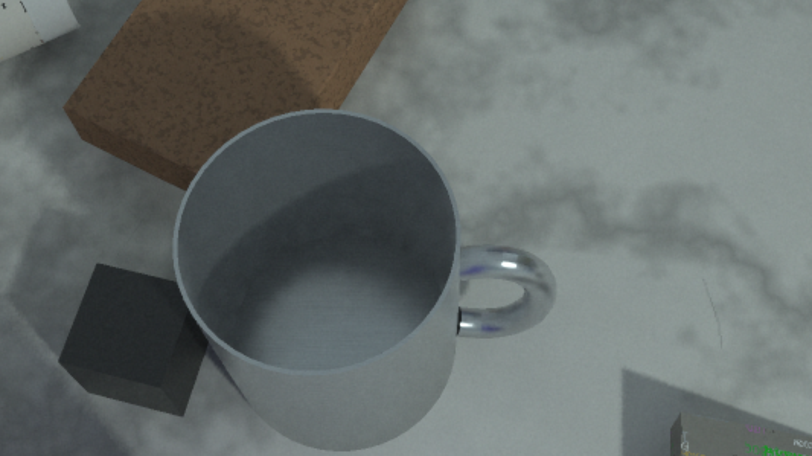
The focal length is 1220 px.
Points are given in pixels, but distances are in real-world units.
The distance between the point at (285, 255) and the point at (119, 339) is 0.071 metres.
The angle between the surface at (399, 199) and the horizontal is 89°.
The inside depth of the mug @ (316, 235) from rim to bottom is 0.087 metres.
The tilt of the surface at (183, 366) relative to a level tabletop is 90°.
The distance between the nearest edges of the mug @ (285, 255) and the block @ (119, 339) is 0.006 metres.
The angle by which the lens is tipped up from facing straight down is 24°.
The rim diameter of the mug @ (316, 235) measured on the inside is 0.079 metres.
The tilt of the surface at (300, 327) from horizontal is 0°.
